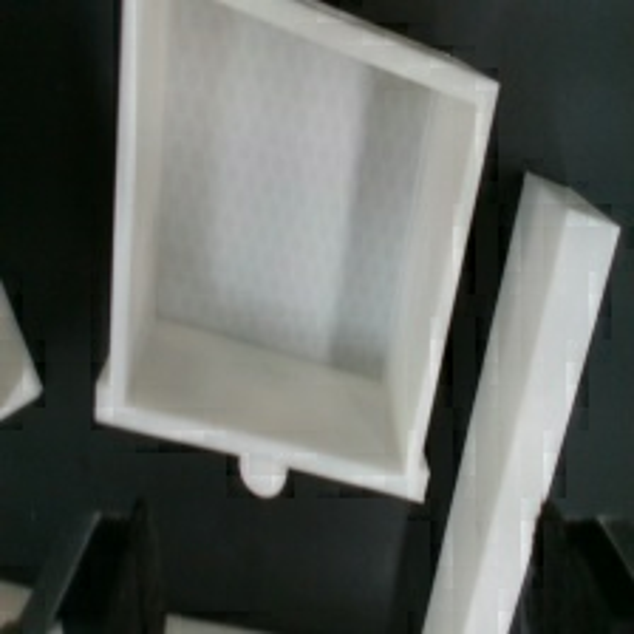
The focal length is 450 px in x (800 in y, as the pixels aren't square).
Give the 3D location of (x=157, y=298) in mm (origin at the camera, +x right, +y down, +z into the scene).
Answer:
(-66, -3, 179)

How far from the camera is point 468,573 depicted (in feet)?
0.638

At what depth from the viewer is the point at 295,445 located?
0.153m

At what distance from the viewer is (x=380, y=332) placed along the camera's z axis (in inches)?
7.48

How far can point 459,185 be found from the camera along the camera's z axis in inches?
5.43

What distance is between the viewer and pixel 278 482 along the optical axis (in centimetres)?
17.1

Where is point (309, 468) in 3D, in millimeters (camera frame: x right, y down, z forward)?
(-4, 30, 154)

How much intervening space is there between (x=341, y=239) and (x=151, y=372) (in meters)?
0.077

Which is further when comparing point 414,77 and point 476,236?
point 476,236

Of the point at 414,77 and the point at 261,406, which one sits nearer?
the point at 414,77

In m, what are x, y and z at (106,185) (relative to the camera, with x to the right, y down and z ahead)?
(-0.081, -0.027, 0.170)

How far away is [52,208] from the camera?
0.170 m

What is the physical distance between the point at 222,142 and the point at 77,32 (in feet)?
0.174

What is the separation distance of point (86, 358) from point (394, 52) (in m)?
0.140

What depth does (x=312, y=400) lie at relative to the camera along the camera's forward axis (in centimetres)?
17.3

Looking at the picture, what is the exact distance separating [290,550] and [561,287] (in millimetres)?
133

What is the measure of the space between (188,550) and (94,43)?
12.8 cm

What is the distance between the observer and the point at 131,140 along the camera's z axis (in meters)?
0.125

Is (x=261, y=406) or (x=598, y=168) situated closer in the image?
(x=261, y=406)

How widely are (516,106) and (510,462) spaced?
78mm

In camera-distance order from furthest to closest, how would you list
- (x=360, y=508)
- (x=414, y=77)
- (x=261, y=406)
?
(x=360, y=508), (x=261, y=406), (x=414, y=77)

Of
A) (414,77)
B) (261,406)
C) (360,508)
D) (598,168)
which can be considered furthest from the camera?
(360,508)

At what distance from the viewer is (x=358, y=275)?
0.184 m
